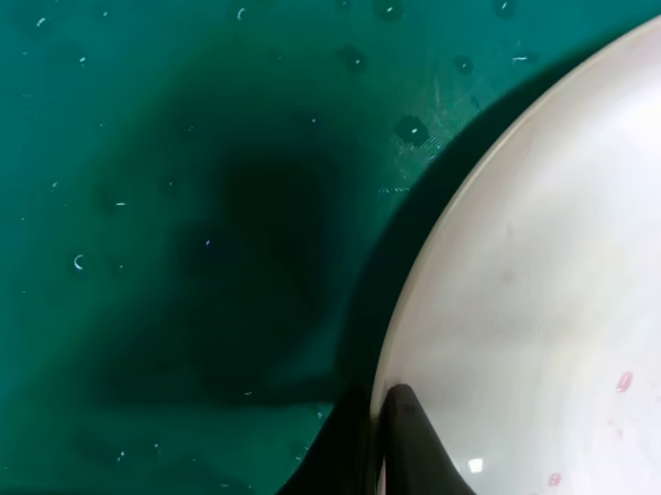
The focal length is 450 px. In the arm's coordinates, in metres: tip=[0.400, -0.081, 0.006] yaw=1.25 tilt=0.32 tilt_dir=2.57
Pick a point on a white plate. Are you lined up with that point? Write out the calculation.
White plate: pixel (614, 263)
Where the gripper would land: (370, 390)
Error right in the image ≈ 0.055 m
Error up in the image ≈ 0.030 m
Image right, in the arm's axes = (cos(yaw), sin(yaw)) = (cos(1.25), sin(1.25)) = (0.315, 0.949)
Image up, in the arm's axes = (-sin(yaw), cos(yaw)) = (-0.949, 0.315)
Move = error right · image right + error up · image up = 0.055 · (0.315, 0.949) + 0.030 · (-0.949, 0.315) = (-0.011, 0.062) m
New position = tip + move = (0.400, -0.081) + (-0.011, 0.062) = (0.389, -0.019) m
Length of the move = √((-0.011)² + 0.062²) = 0.063 m
Lined up (within 0.02 m)? 0.063 ≥ 0.02, so no
